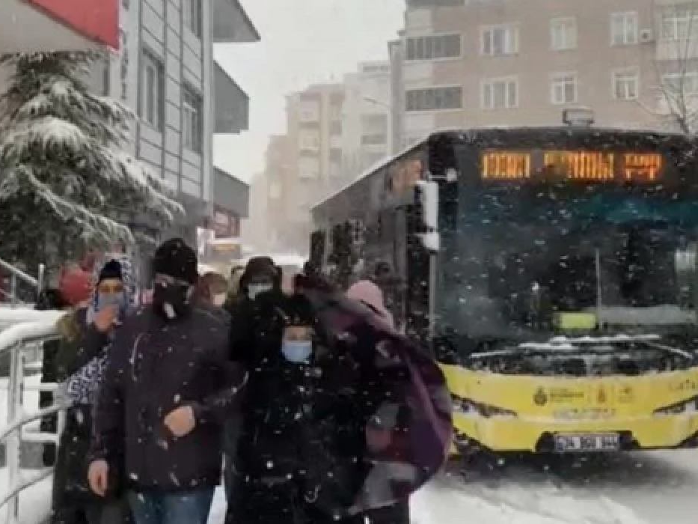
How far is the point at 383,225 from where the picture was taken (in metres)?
10.7

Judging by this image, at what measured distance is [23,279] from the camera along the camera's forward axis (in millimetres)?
14310

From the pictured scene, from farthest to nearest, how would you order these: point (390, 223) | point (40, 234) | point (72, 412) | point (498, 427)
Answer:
point (40, 234), point (390, 223), point (498, 427), point (72, 412)

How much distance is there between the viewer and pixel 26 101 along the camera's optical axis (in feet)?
49.2

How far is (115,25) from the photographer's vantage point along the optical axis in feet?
41.6

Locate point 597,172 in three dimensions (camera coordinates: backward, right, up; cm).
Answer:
(-883, 211, 76)

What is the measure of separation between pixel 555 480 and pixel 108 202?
856cm

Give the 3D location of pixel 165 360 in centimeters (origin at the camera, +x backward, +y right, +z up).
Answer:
(-408, -72, -38)

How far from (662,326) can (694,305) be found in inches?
15.4

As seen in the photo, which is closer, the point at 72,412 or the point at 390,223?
the point at 72,412

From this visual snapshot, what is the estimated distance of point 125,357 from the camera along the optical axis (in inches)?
163

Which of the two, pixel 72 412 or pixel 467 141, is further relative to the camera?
pixel 467 141

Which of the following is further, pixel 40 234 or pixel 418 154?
pixel 40 234

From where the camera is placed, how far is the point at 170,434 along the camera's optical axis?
13.4 feet

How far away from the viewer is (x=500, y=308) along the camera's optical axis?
8539 millimetres

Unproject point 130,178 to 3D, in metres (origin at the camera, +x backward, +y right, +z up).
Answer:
(-14.94, -3.12, 1.19)

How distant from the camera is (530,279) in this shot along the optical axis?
8.58 meters

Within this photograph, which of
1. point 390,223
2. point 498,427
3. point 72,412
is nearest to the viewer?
point 72,412

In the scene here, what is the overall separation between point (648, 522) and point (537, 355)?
5.29 feet

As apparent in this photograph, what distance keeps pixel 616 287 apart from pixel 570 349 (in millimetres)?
702

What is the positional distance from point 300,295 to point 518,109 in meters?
52.9

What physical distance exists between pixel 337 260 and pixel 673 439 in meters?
6.68

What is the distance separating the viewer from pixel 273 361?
409 centimetres
